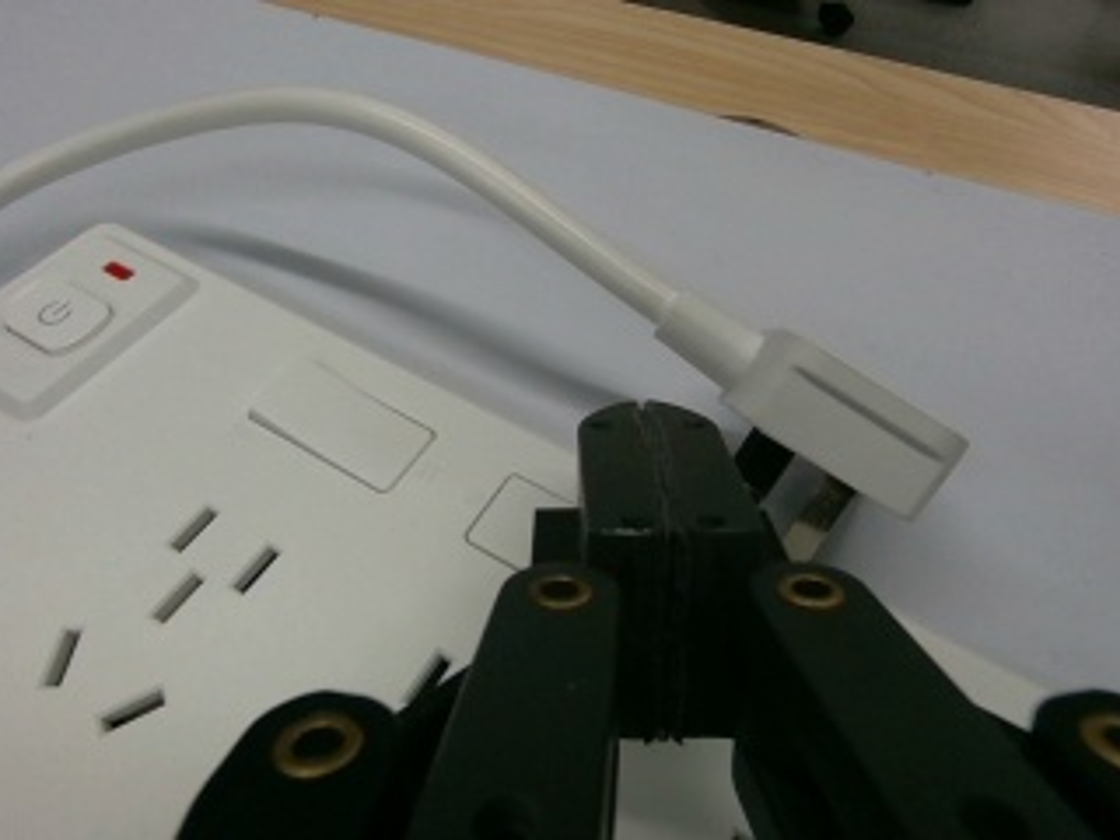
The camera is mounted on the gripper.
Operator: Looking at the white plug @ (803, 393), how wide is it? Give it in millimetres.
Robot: 15 millimetres, roughly.
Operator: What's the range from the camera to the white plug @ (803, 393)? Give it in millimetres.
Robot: 119 millimetres from the camera.
